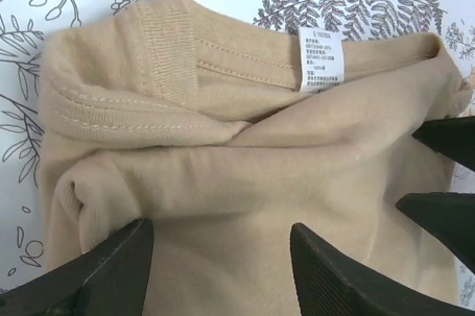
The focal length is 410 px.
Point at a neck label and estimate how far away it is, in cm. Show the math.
Pixel: (321, 51)
Edges: (321, 28), (322, 89)
Apparent size = sqrt((322 - 321)**2 + (89 - 28)**2) = 61 px
Actual size ~ 3.1 cm
Depth = focal length * actual size / apparent size = 410 * 3.1 / 61 = 20.8 cm
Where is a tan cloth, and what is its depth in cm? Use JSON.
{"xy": [177, 119], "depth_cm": 13.9}
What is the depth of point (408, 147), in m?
0.233
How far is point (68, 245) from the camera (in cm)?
13.2
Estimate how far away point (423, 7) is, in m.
0.249
